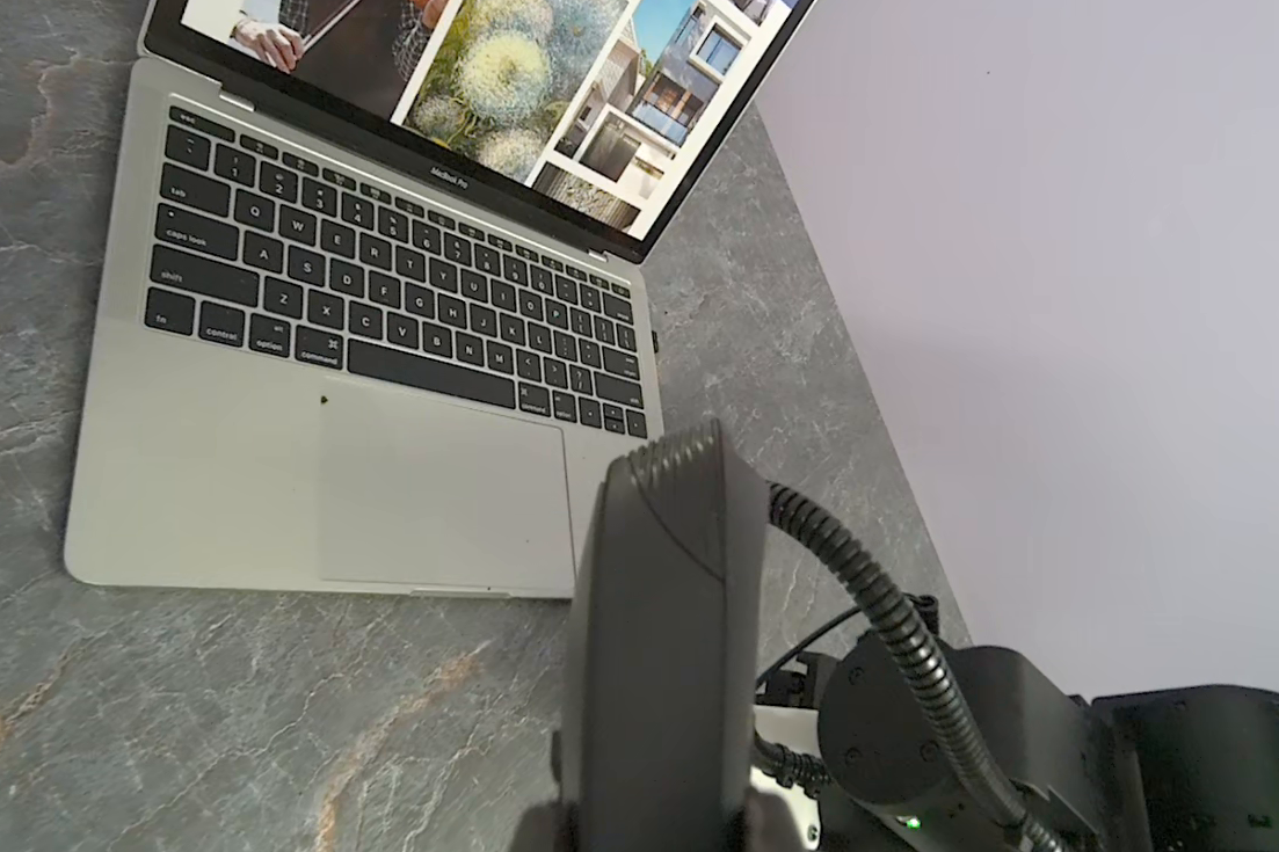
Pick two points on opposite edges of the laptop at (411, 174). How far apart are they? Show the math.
Real span ~ 29.7 cm
Edges: (130, 83), (648, 251)
Span in the image = sqrt((648 - 130)**2 + (251 - 83)**2) = 545 px
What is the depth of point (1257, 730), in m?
0.224
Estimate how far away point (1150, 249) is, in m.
0.653
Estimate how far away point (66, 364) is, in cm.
28.6
